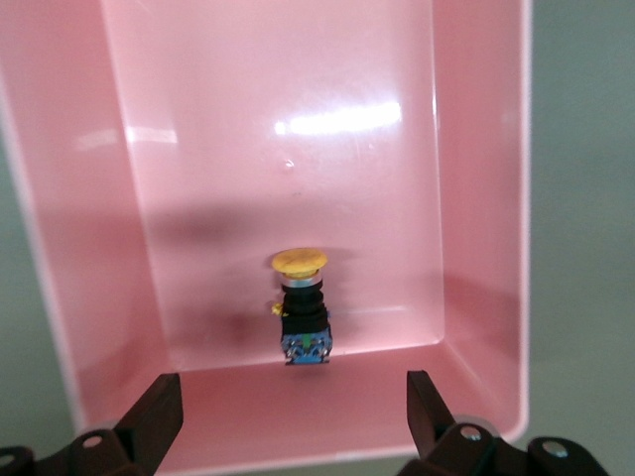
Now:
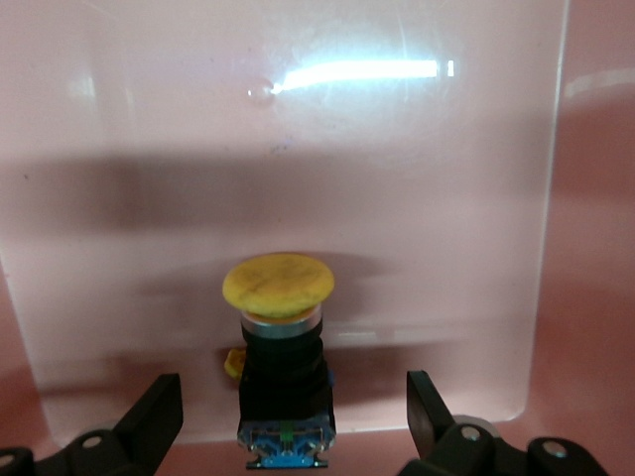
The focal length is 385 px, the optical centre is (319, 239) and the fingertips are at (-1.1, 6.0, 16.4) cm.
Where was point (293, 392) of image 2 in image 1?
[309, 318]
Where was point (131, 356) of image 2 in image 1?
[217, 308]
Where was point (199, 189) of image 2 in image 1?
[255, 217]
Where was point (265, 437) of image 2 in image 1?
[295, 345]
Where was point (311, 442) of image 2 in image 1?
[319, 348]
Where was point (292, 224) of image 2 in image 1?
[304, 233]
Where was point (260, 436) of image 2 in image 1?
[292, 345]
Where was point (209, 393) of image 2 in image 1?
[262, 329]
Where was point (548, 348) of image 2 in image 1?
[452, 304]
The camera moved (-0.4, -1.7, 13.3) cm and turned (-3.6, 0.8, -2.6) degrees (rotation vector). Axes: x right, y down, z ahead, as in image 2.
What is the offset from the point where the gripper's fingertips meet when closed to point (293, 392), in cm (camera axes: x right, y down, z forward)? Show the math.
Same point in image 1: (309, 318)
Lens distortion: small
Corrected for the turn = (309, 318) rotated by (3.6, -0.8, 2.6) degrees = (301, 292)
Parallax in y = 292 - 392 = -100 px
Pixels from centre = 292 - 239 = 53 px
Depth = (focal length · move down - pixels from centre · move ahead) / parallax = (385 · (-1.7) - 53 · 13.3) / (-100) = (-654.5 - 704.9) / (-100) = -1359.4 / (-100) = 13.6 cm
Right of the camera = (x - centre x) · depth / focal length = (293 - 319) · 13.6 / 385 = -0.9 cm
Down from the camera = (y - centre y) · depth / focal length = (392 - 239) · 13.6 / 385 = 5.4 cm
Offset = (right, down, depth) - fingertips = (-0.9, 5.4, 13.6) - (-1.1, 6.0, 16.4) = (0.2, -0.6, -2.8) cm
Is that point where the fingertips would close? maybe
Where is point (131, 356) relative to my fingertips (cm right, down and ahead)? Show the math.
Same point in image 1: (217, 308)
Lens distortion: small
Corrected for the turn = (217, 308) rotated by (3.6, -0.8, 2.6) degrees = (210, 279)
Parallax in x = 210 - 131 = 79 px
Pixels from centre = 210 - 319 = -109 px
Depth = (focal length · move right - pixels from centre · move ahead) / parallax = (385 · (-0.4) - (-109) · 13.3) / 79 = (-154 - (-1449.7)) / 79 = 1295.7 / 79 = 16.4 cm
Right of the camera = (x - centre x) · depth / focal length = (131 - 319) · 16.4 / 385 = -8.0 cm
Down from the camera = (y - centre y) · depth / focal length = (356 - 239) · 16.4 / 385 = 5.0 cm
Offset = (right, down, depth) - fingertips = (-8.0, 5.0, 16.4) - (-1.1, 6.0, 16.4) = (-6.9, -1.0, 0.0) cm
Is that point where the fingertips would close? no
